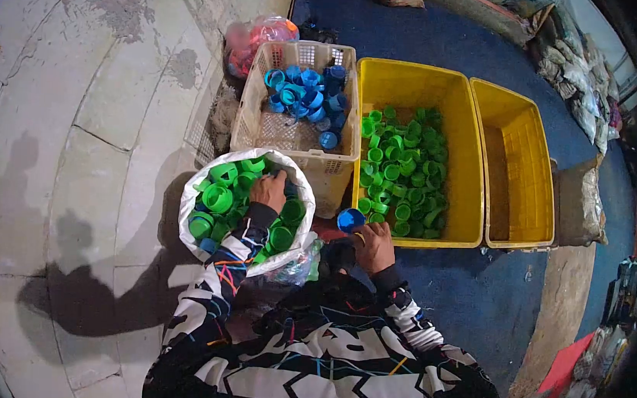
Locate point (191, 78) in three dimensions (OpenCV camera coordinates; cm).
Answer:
(-41.6, -39.8, 62.5)

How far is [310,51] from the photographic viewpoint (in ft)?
2.515

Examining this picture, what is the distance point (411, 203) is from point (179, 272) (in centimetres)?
89.1

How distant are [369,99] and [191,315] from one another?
1.015 m

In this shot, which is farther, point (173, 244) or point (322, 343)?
point (173, 244)

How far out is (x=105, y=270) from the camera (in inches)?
14.66

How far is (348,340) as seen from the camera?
0.305m

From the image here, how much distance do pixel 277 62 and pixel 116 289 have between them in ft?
3.085

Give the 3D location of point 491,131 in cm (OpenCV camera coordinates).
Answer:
(97.4, -36.0, 101.6)

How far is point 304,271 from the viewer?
3.090 ft

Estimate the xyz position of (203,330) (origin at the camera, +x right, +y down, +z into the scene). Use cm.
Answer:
(-15.9, 18.9, 26.7)

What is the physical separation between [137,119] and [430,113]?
1104 mm

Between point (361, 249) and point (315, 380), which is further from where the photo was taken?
point (361, 249)

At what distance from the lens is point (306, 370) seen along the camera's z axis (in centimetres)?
21.5

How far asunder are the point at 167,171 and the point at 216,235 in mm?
286

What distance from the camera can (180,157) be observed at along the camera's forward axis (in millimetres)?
669

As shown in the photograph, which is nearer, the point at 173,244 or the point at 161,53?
the point at 161,53

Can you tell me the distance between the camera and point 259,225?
0.465 metres

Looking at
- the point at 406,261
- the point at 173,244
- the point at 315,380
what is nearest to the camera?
the point at 315,380

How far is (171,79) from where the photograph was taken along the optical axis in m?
0.527

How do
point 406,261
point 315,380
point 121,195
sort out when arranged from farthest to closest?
point 406,261, point 121,195, point 315,380

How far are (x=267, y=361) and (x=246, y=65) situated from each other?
94.7 centimetres

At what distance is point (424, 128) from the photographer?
88.5cm
